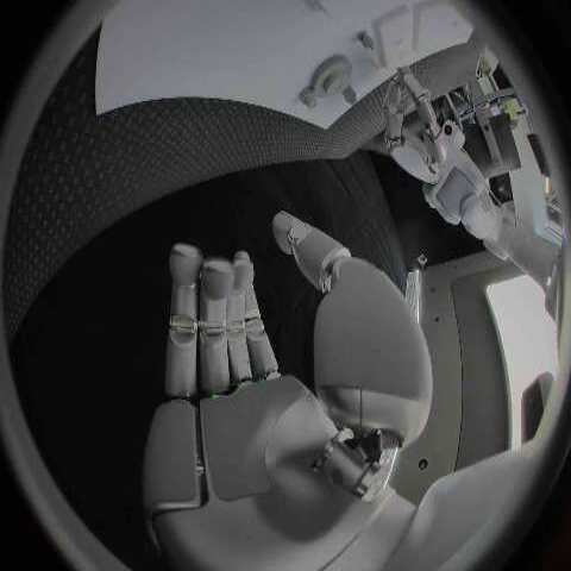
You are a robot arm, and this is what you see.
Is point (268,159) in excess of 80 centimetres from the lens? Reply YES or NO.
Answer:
NO.
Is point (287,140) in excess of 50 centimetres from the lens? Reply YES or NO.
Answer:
NO.
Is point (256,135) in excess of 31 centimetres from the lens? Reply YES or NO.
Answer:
NO.
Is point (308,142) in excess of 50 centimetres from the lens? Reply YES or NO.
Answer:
NO.
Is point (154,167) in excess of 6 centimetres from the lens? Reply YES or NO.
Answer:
YES.
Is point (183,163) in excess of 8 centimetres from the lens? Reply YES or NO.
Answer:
YES.
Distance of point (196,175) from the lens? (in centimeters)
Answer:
20.5 centimetres.
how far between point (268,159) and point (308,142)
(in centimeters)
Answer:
11.6 centimetres.
